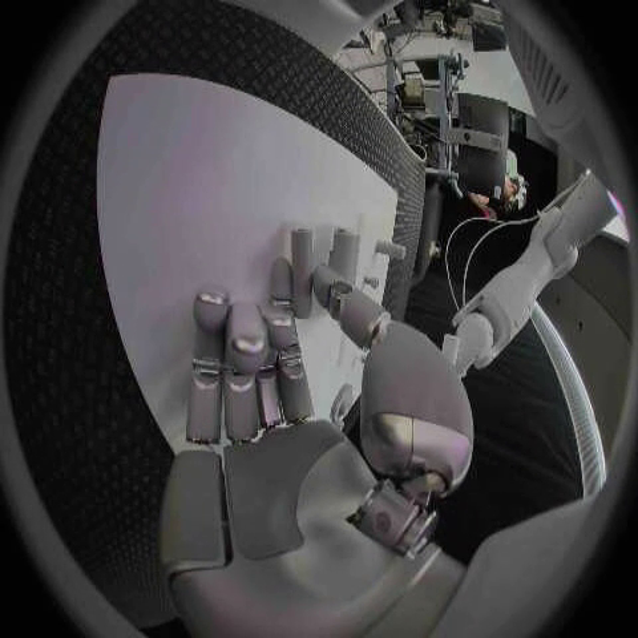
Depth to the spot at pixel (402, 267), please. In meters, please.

0.431 meters

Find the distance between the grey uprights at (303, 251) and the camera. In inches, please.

4.6 inches

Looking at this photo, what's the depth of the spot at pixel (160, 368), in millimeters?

79 millimeters

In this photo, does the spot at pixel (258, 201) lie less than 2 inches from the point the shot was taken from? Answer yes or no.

no

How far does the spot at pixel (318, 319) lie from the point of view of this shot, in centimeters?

18.8 centimeters

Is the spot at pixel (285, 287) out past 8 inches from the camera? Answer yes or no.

no

